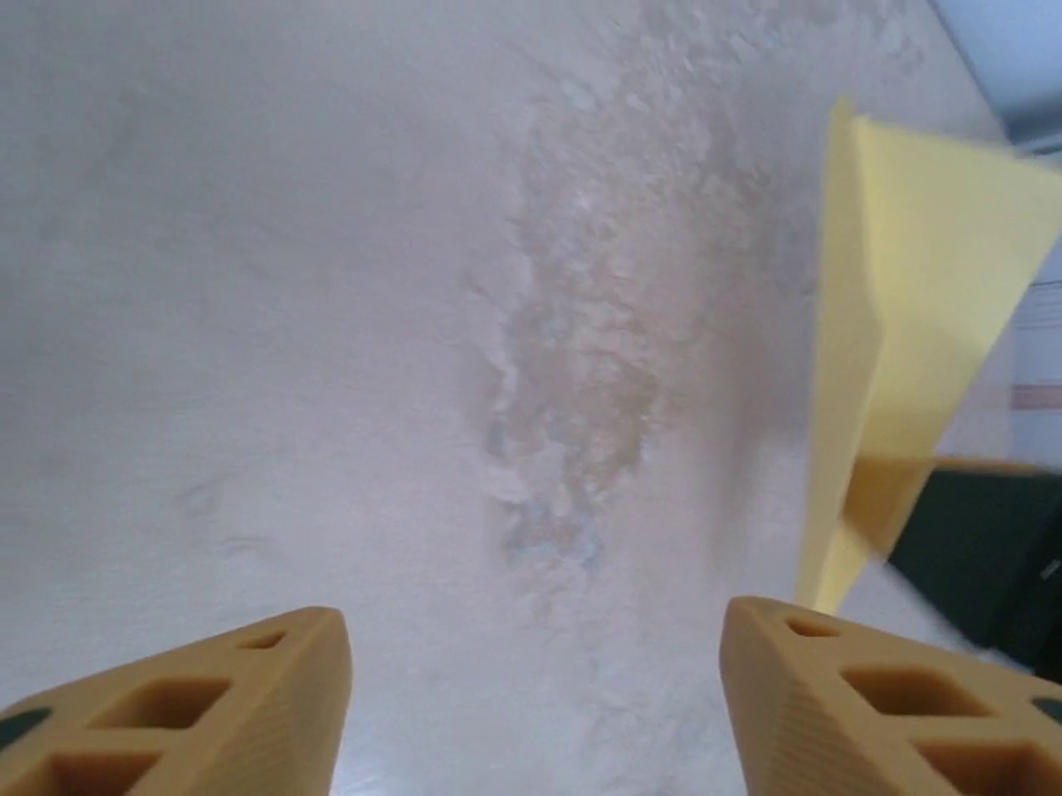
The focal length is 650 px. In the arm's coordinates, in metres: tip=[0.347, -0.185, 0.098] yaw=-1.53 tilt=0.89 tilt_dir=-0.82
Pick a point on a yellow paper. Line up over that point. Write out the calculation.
Yellow paper: at (941, 228)
Going straight down, the gripper lands at: (296, 554)
Gap right in the image ≈ 0.181 m
Gap up in the image ≈ 0.100 m
Image right, in the arm's axes = (cos(yaw), sin(yaw)) = (cos(-1.53), sin(-1.53)) = (0.041, -0.999)
Image up, in the arm's axes = (-sin(yaw), cos(yaw)) = (0.999, 0.041)
Move = gap right × image right + gap up × image up = 0.181 × (0.041, -0.999) + 0.100 × (0.999, 0.041) = (0.107, -0.177) m
Goal = tip + move = (0.347, -0.185) + (0.107, -0.177) = (0.454, -0.362) m
Distance to move = √(0.107² + (-0.177)²) = 0.207 m
Lined up before moving (within 0.02 m)? 0.207 ≥ 0.02, so no
